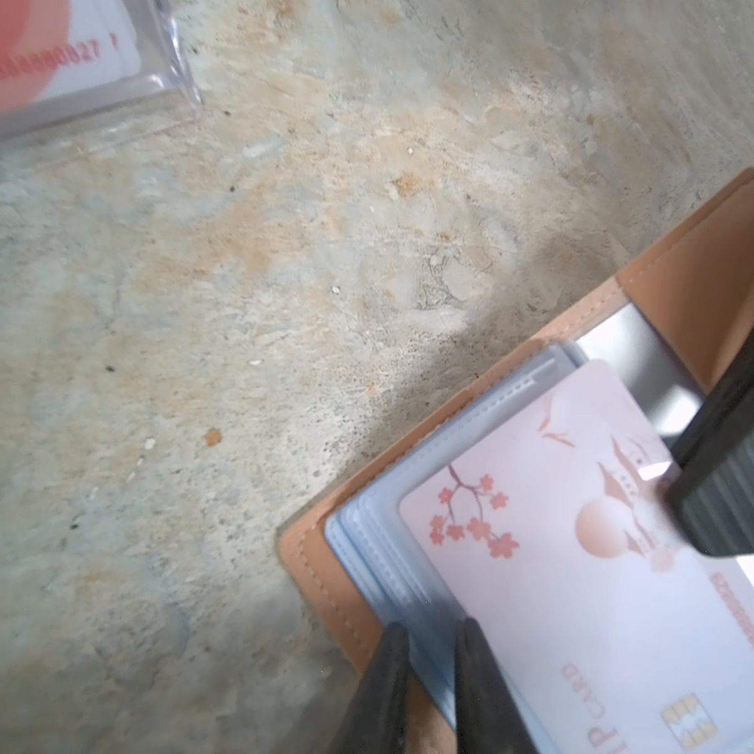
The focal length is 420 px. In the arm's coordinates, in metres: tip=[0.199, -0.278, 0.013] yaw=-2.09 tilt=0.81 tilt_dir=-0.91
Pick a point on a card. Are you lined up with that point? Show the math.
Card: at (597, 588)
Where the gripper would land if lowered straight down: (432, 634)
Error right in the picture ~ 0.029 m
Error up in the picture ~ 0.011 m
Picture right, in the arm's axes = (cos(yaw), sin(yaw)) = (cos(-2.09), sin(-2.09)) = (-0.496, -0.868)
Picture up, in the arm's axes = (-sin(yaw), cos(yaw)) = (0.868, -0.496)
Move = error right * picture right + error up * picture up = 0.029 * (-0.496, -0.868) + 0.011 * (0.868, -0.496) = (-0.005, -0.031) m
Target = tip + move = (0.199, -0.278) + (-0.005, -0.031) = (0.194, -0.309) m
Distance to move = sqrt((-0.005)**2 + (-0.031)**2) = 0.031 m
Lined up (within 0.02 m)? 0.031 >= 0.02, so no
